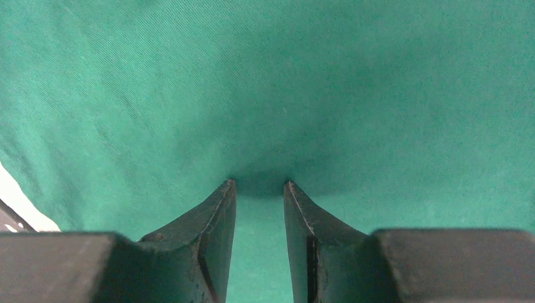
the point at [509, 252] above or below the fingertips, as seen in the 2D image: below
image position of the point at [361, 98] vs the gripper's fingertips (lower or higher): higher
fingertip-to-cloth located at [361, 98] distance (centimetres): 7
